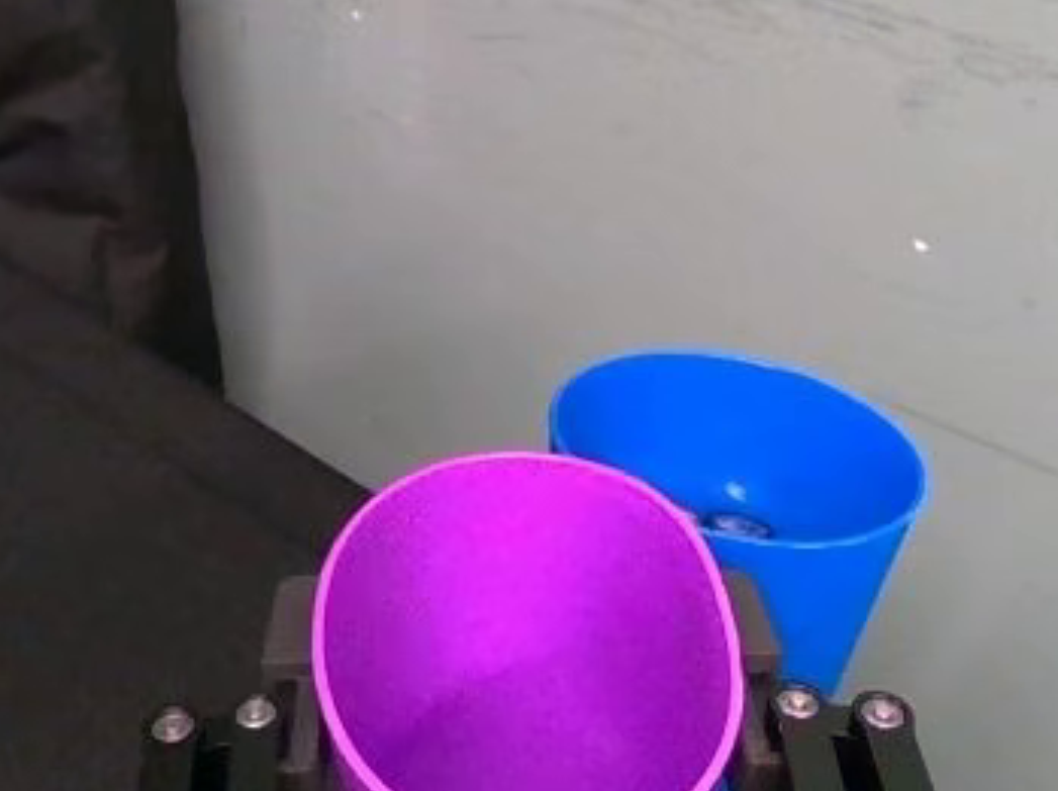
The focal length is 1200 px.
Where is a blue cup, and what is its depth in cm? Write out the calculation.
Pixel: (762, 480)
Endpoints: (636, 353), (877, 588)
Apparent size = √((877 − 636)² + (588 − 353)²) = 337 px
True size ≈ 7.6 cm
Distance from the camera = focal length × true size ÷ apparent size = 1200 × 7.6 ÷ 337 = 27.1 cm
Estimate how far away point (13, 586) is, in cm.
42.6
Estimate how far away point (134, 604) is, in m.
0.417
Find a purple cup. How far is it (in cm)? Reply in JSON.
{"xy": [519, 677], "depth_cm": 17.2}
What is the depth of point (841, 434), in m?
0.278
